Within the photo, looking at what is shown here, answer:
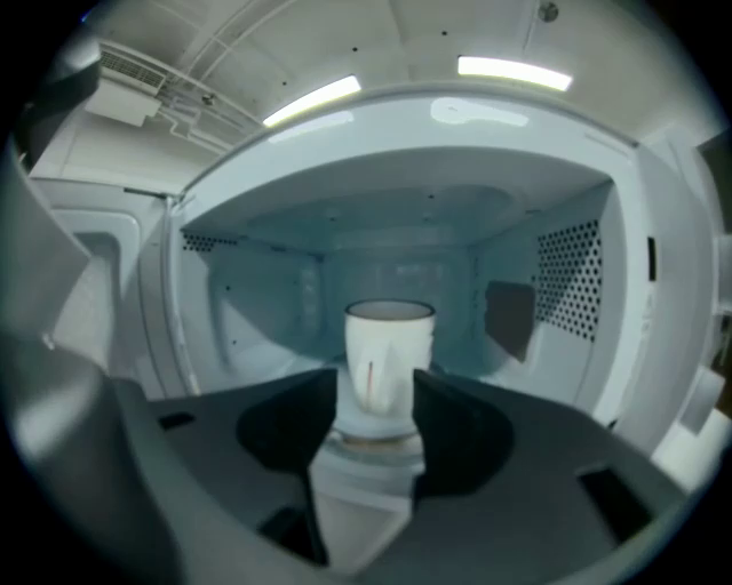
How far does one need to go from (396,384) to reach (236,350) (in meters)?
0.18

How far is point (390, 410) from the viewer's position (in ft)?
0.41

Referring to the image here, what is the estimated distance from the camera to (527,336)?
11.7 cm

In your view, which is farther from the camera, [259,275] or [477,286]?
[477,286]

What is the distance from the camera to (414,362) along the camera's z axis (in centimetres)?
12.4

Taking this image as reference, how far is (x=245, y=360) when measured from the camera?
17.0 cm

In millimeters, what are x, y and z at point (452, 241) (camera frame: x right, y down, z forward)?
(135, -76, 262)

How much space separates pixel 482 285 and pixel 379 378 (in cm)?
20.9

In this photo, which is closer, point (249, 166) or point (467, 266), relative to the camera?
point (249, 166)

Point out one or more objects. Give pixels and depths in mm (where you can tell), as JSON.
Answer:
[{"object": "cup", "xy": [389, 361], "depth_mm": 122}, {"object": "perforated panel", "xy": [567, 280]}]

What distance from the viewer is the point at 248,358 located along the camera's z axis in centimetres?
17.6

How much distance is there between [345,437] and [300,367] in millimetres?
132

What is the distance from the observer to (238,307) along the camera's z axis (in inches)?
6.72

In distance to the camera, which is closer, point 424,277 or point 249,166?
point 249,166

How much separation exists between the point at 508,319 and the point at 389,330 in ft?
0.46

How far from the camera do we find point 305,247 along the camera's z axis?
283 mm

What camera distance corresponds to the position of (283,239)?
0.718 feet

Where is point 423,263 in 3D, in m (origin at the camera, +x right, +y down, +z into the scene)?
(0.097, -0.045, 0.301)
